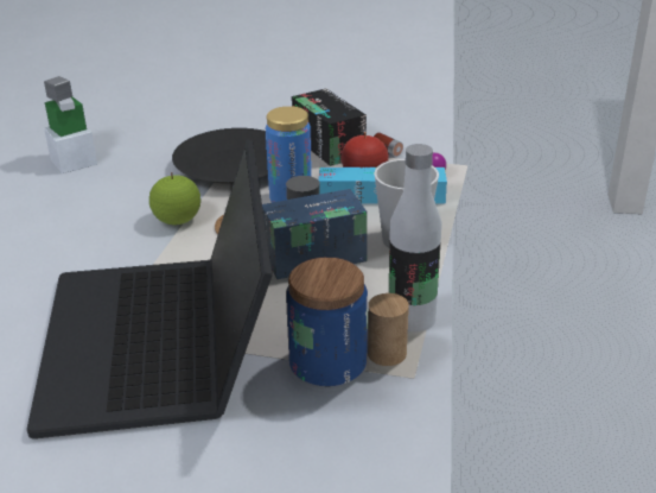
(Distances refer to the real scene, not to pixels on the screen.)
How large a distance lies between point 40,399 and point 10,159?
63.9 cm

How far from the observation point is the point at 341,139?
4.686ft

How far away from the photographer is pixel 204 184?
4.590 ft

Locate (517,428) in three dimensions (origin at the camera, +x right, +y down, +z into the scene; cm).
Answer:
(41.9, 40.0, 194.4)

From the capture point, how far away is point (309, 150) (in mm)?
1293

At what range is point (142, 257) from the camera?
122.6 cm

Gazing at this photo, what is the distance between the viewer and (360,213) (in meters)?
1.161

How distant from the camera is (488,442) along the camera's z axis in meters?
1.909

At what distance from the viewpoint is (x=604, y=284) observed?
2.398 m

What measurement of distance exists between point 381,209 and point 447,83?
2.014ft

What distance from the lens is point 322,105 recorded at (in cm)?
146.4

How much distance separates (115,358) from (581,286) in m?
1.656

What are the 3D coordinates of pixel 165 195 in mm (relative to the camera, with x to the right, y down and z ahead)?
(-229, -72, 1253)

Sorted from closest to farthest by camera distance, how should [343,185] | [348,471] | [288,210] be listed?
[348,471] < [288,210] < [343,185]

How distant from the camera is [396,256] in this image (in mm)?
1027

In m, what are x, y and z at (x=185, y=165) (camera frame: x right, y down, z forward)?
(-0.228, -0.129, 1.422)

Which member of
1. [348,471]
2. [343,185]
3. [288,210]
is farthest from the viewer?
[343,185]

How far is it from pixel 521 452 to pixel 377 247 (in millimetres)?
854

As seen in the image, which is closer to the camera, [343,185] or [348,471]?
[348,471]

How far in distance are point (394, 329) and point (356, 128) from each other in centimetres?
52.4

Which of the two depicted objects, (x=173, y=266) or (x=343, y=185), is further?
(x=343, y=185)

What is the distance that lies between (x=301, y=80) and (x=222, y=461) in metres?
1.017

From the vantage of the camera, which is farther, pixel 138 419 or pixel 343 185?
pixel 343 185
